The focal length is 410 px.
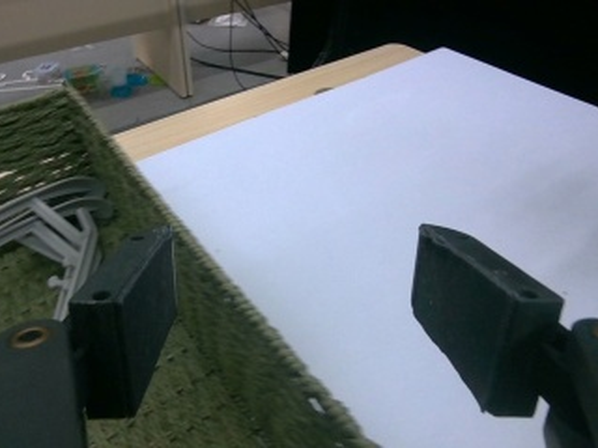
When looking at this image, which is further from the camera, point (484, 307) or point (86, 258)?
point (86, 258)

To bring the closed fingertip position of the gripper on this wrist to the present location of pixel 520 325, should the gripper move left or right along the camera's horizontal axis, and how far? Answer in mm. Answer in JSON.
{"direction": "right", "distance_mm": 38}

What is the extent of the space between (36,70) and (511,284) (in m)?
2.51

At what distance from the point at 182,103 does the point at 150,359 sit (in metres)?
1.94

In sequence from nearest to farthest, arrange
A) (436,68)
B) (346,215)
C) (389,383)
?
1. (389,383)
2. (346,215)
3. (436,68)

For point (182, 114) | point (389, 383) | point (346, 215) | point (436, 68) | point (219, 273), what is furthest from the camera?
point (436, 68)

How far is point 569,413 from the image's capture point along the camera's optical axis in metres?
0.07

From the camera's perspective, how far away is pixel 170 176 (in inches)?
16.73

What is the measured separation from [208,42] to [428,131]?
84.04 inches

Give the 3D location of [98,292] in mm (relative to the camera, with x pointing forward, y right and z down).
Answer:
(69, -36, 12)

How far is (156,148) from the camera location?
494 millimetres

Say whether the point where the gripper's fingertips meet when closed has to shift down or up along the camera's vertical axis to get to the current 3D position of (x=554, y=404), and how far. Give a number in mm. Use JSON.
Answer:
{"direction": "down", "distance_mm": 22}

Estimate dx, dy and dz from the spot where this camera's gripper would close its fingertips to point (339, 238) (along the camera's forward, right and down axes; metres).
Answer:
(0.266, 0.037, 0.005)

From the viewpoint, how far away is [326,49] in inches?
62.21

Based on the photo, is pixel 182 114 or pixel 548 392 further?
pixel 182 114

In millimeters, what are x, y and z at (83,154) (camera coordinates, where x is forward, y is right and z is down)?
(343, -191, -62)

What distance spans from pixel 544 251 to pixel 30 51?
1690 mm

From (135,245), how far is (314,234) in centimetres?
29.6

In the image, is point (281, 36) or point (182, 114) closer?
point (182, 114)

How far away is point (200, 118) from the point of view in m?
0.55

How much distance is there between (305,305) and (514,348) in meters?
0.26

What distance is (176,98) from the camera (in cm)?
189.7

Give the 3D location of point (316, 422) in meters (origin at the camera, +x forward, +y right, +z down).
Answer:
(0.162, 0.007, 0.079)

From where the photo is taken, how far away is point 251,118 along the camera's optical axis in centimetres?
51.9

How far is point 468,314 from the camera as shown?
8.4 centimetres

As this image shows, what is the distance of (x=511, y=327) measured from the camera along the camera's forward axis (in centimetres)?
7.3

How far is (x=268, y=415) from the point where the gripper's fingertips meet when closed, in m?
0.14
